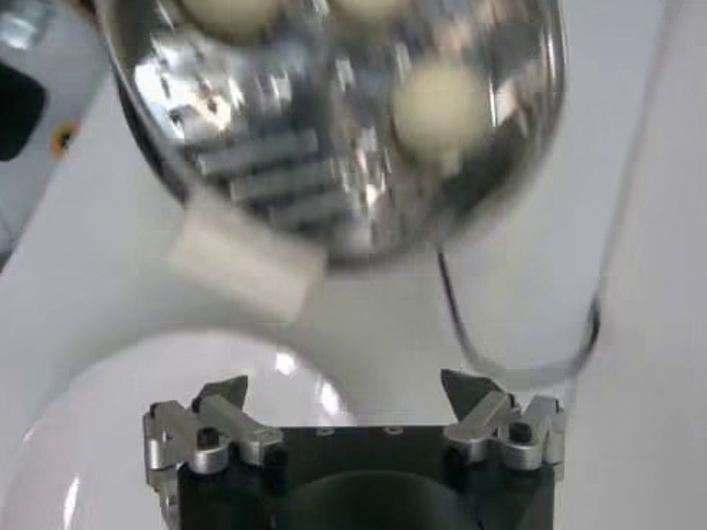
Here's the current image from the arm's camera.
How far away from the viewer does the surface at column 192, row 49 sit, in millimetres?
It's roughly 316 millimetres from the lens.
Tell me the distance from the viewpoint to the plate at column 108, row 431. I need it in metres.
I'd say 0.395 metres.
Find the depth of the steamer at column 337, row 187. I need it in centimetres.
Approximately 34.2 centimetres.
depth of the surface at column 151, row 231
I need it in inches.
Approximately 17.1 inches.
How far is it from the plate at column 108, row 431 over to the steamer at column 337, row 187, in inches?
Estimated: 11.3 inches.
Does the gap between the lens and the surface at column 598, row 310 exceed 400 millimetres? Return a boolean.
true
